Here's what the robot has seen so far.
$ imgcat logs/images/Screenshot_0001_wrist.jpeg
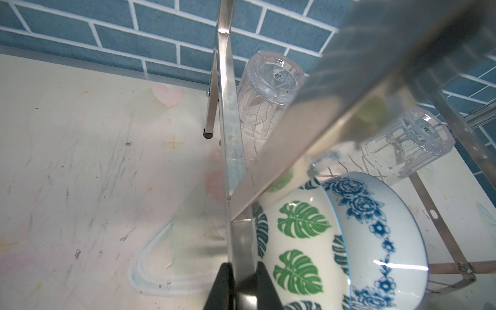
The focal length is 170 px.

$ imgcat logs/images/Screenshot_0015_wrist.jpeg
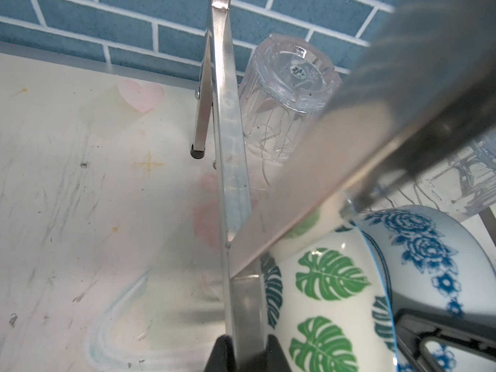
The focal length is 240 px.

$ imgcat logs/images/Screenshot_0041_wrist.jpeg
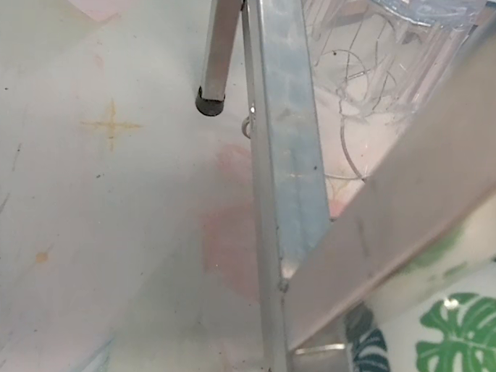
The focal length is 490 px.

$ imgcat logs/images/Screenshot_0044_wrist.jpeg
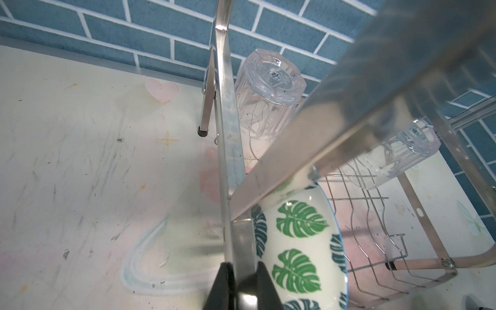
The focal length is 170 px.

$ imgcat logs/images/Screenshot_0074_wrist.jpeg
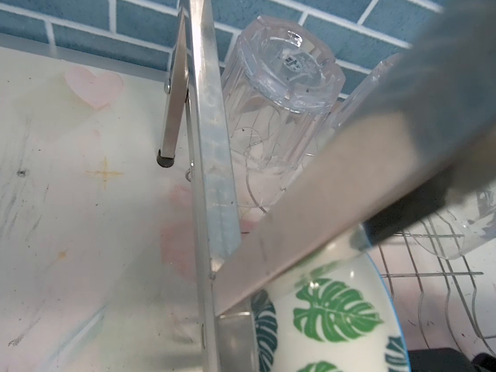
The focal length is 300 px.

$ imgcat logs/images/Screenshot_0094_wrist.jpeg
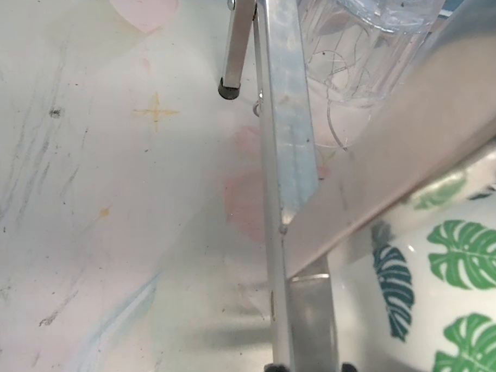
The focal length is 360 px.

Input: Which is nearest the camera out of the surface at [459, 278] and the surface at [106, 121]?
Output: The surface at [459, 278]
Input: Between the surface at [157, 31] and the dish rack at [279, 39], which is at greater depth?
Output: The surface at [157, 31]
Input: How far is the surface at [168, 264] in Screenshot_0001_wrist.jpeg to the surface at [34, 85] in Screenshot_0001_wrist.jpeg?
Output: 30.6 cm
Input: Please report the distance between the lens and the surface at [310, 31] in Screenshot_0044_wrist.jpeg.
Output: 29.2 cm
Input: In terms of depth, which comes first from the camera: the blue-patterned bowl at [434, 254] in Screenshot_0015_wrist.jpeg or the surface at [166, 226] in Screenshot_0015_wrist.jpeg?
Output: The blue-patterned bowl at [434, 254] in Screenshot_0015_wrist.jpeg
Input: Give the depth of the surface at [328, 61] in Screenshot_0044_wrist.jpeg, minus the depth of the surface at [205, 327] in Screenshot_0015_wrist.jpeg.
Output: 13.3 cm
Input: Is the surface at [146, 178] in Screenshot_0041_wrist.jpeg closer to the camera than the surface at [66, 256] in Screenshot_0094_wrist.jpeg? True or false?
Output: False
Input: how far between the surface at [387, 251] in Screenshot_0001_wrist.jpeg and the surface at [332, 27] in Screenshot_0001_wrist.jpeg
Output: 32.2 cm
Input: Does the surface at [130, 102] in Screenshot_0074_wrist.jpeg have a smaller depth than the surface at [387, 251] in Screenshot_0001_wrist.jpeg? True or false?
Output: False
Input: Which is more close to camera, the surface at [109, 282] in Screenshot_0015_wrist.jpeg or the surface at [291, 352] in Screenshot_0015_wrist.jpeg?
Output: The surface at [291, 352] in Screenshot_0015_wrist.jpeg
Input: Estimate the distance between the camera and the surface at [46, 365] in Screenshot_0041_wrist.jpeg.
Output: 22.2 cm
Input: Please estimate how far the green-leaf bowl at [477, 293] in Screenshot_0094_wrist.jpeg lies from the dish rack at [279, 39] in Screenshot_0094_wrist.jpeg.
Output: 8.1 cm
